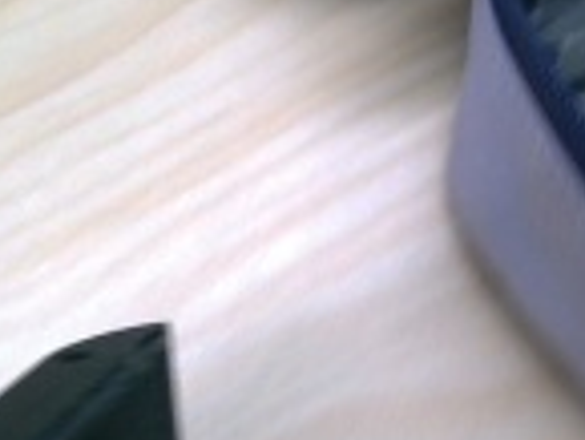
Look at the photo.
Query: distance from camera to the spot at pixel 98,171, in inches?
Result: From the viewpoint of this photo, the spot at pixel 98,171 is 6.5 inches away.
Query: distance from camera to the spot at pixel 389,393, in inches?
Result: From the viewpoint of this photo, the spot at pixel 389,393 is 5.6 inches away.
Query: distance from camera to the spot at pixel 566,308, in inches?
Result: From the viewpoint of this photo, the spot at pixel 566,308 is 5.1 inches away.
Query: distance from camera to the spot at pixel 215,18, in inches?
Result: From the viewpoint of this photo, the spot at pixel 215,18 is 7.1 inches away.
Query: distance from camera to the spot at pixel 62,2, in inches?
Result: From the viewpoint of this photo, the spot at pixel 62,2 is 7.2 inches away.
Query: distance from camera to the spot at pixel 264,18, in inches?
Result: From the viewpoint of this photo, the spot at pixel 264,18 is 7.1 inches away.
